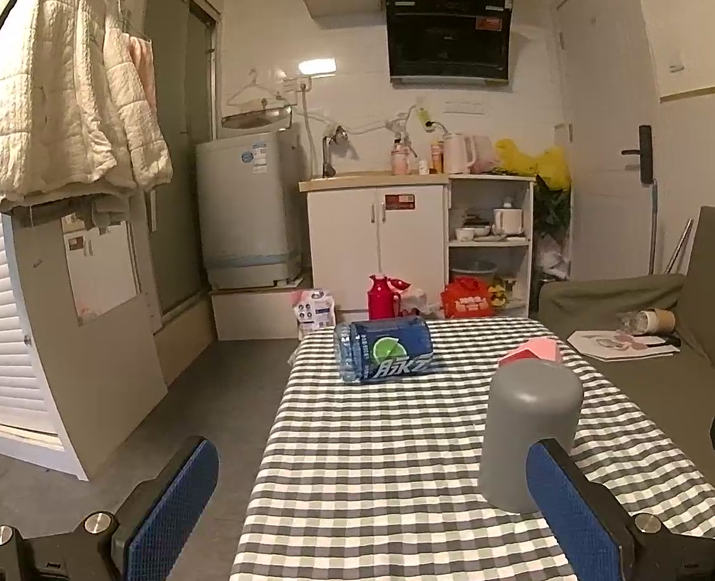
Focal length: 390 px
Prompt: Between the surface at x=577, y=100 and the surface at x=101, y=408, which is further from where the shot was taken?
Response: surface at x=577, y=100

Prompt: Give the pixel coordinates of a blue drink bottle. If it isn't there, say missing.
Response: x=386, y=349

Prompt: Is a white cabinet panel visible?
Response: yes

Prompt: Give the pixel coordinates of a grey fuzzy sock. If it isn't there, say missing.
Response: missing

